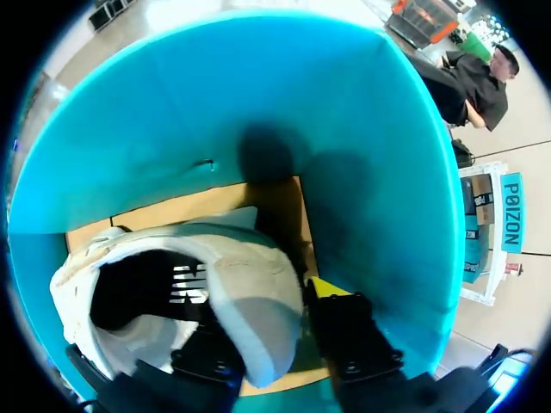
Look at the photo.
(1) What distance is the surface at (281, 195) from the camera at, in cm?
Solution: 15.9 cm.
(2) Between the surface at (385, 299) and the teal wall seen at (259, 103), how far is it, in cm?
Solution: 9.9 cm.
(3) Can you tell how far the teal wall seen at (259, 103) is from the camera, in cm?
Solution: 5.9 cm.
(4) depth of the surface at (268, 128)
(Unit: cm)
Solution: 7.8 cm.
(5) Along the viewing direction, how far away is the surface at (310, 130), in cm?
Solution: 8.7 cm.
